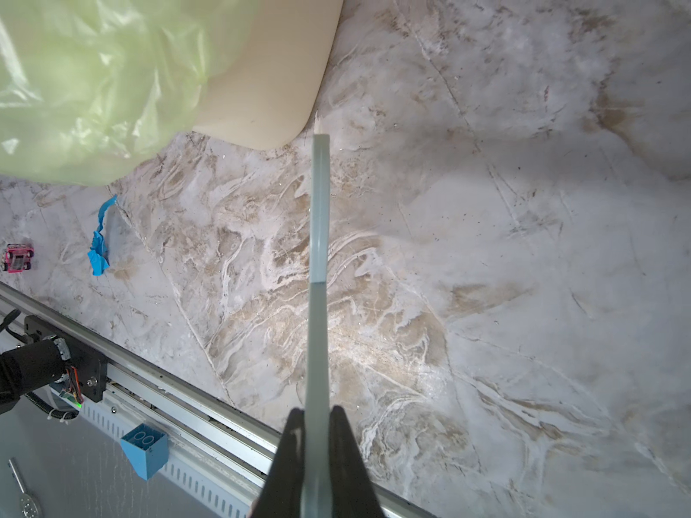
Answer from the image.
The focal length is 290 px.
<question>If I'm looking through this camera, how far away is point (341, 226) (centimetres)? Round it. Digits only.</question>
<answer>27</answer>
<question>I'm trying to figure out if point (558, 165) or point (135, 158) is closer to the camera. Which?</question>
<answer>point (135, 158)</answer>
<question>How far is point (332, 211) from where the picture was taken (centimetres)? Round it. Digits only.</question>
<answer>28</answer>
